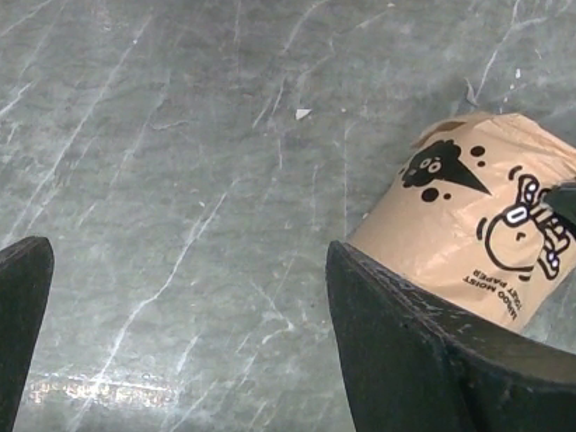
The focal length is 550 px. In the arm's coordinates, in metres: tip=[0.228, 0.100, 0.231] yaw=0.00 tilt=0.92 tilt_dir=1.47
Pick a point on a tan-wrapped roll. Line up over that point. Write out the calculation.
Tan-wrapped roll: pixel (464, 225)
Going straight down, the gripper lands at: (175, 227)
Error right in the image ≈ 0.152 m
Error up in the image ≈ 0.003 m
Image right, in the arm's axes = (cos(yaw), sin(yaw)) = (cos(0.00), sin(0.00)) = (1.000, 0.000)
Image up, in the arm's axes = (-sin(yaw), cos(yaw)) = (0.000, 1.000)
Move = error right × image right + error up × image up = 0.152 × (1.000, 0.000) + 0.003 × (0.000, 1.000) = (0.152, 0.003) m
Goal = tip + move = (0.228, 0.100) + (0.152, 0.003) = (0.380, 0.103) m
Length of the move = √(0.152² + 0.003²) = 0.152 m
Lined up before the move (within 0.02 m)? 0.152 ≥ 0.02, so no
